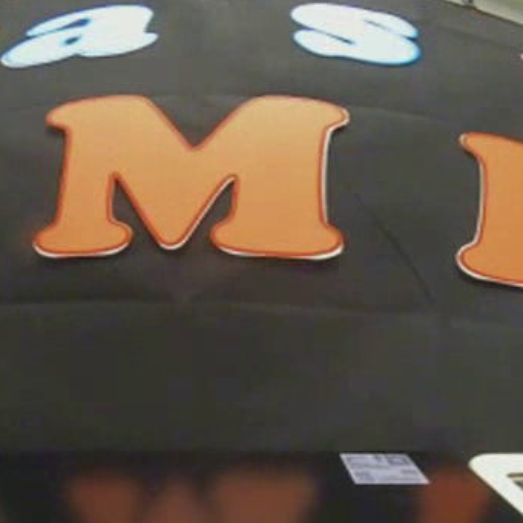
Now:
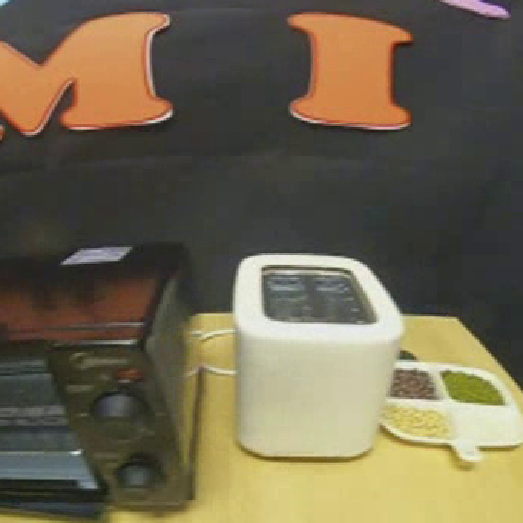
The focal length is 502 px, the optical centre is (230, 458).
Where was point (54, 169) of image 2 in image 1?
[186, 305]
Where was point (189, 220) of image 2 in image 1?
[341, 397]
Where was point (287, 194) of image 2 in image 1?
[438, 366]
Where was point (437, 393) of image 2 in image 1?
out of view
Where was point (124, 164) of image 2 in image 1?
[273, 317]
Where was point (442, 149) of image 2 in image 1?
out of view
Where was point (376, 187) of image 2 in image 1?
[516, 360]
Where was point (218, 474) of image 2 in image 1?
out of view
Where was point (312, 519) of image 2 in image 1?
out of view
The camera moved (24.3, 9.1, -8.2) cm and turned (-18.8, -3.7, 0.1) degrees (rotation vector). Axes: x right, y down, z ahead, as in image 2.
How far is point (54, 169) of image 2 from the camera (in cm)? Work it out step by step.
Match in image 1: (186, 305)
Lens distortion: too large to triangulate
Depth by eye ≈ 59.6 cm
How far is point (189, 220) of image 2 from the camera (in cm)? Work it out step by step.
Match in image 1: (341, 397)
Lens distortion: too large to triangulate
Depth by eye ≈ 66.4 cm
